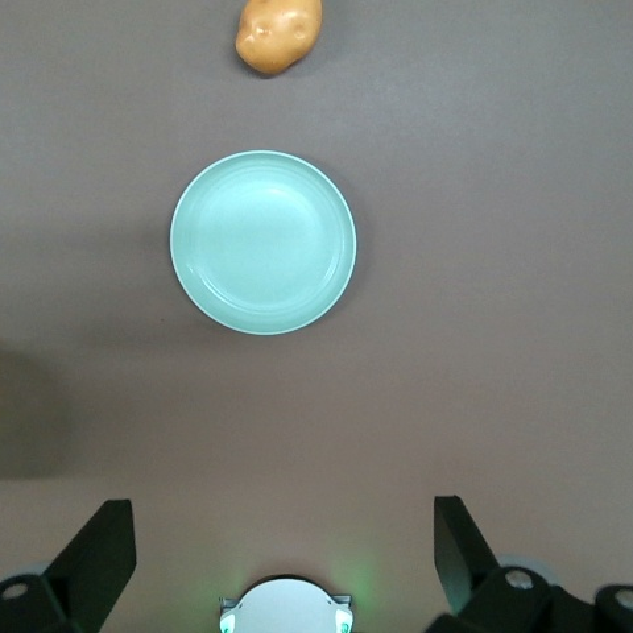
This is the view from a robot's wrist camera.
1. What's the depth to the pale green round plate in m? A rough figure will do. Leave out the unit.
0.55
2. What does the pale green round plate measure across in m? A rough figure will do. Leave out the unit.
0.20
